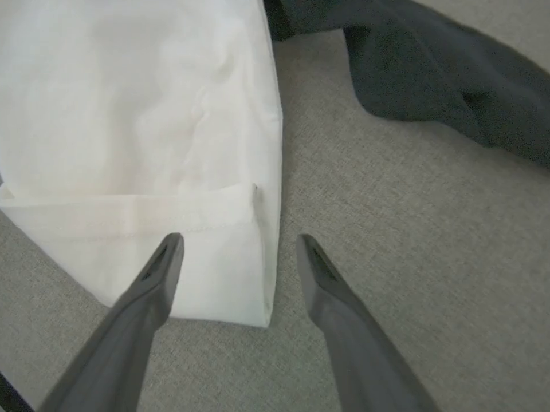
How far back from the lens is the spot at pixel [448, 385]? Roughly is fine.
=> 131 mm
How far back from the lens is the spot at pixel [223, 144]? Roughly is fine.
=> 131 mm
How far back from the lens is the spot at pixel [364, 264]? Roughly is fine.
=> 135 mm
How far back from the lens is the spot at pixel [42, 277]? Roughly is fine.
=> 131 mm
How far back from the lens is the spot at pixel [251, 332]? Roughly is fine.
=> 128 mm
